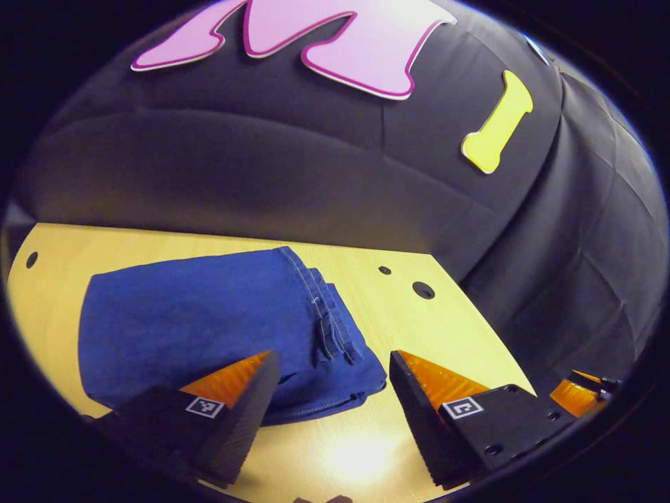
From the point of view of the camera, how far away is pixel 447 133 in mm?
265

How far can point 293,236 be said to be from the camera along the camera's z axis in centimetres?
39.1

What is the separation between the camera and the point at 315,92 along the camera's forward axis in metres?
0.192

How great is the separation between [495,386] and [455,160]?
46.1 cm

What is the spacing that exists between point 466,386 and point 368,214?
1.124ft

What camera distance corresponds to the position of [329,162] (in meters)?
0.280

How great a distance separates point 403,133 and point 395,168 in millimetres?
67

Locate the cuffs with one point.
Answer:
(331, 321)

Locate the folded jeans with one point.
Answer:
(205, 328)

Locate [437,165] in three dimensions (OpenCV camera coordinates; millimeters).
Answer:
(169, -162, 318)

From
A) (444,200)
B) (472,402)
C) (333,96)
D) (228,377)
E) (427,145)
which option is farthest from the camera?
(444,200)

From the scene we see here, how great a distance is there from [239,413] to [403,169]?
1.188ft

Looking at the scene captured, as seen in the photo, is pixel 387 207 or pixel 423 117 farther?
pixel 387 207

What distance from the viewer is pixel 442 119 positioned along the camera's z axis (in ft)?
0.797

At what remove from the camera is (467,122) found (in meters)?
0.250

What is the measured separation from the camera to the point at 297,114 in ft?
0.699

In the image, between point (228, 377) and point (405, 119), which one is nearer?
point (228, 377)

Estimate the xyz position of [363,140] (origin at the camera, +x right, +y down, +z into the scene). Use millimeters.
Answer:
(37, -167, 260)

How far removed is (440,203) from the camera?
398 millimetres
